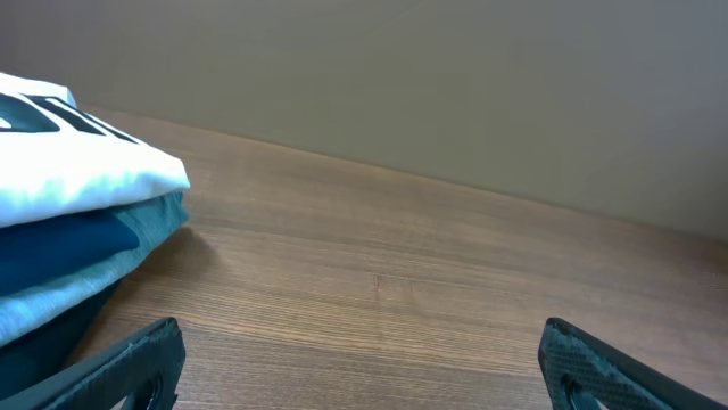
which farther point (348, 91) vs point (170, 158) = point (348, 91)
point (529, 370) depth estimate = 12.9 inches
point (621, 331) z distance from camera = 16.1 inches
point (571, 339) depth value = 3.2 inches
